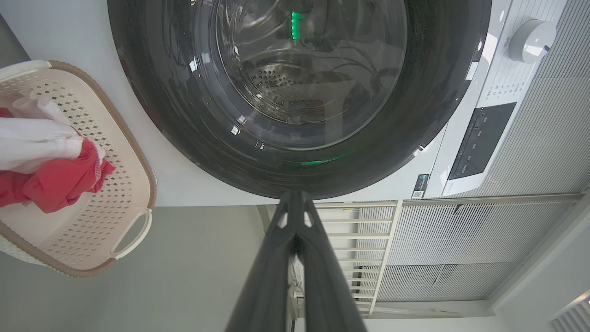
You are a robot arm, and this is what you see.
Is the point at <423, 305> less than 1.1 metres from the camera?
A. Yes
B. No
B.

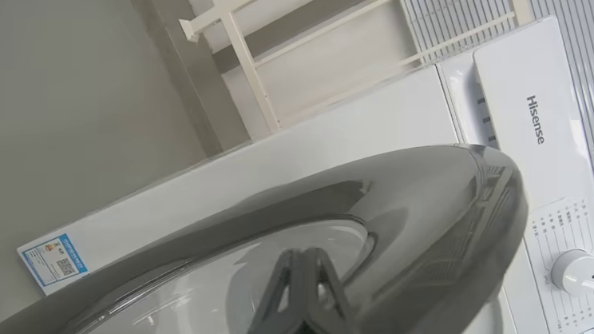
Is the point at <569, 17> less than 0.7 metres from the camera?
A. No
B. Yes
A.

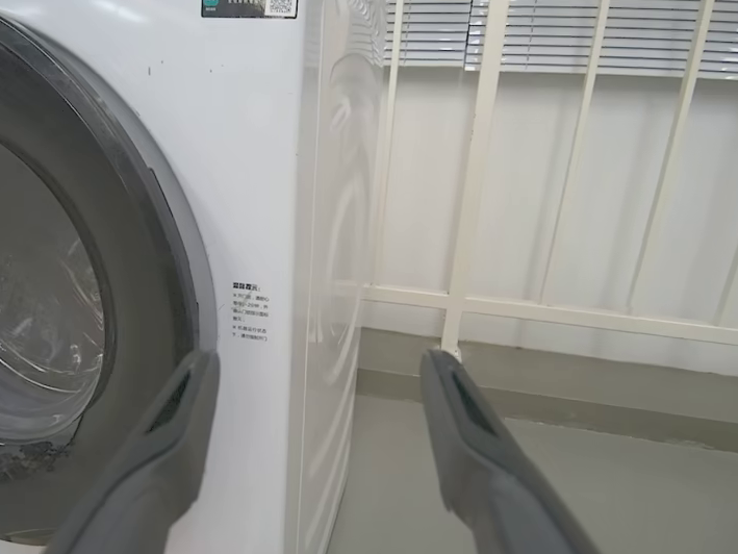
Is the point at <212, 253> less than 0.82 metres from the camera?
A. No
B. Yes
B.

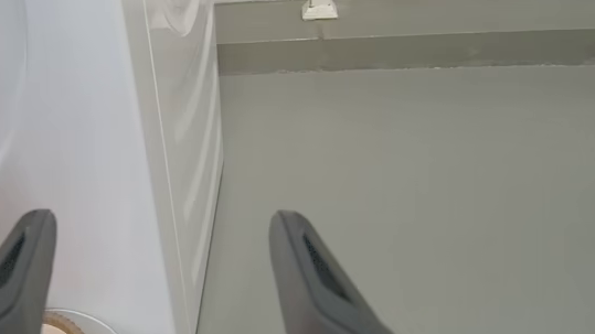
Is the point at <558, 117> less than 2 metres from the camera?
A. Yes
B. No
A.

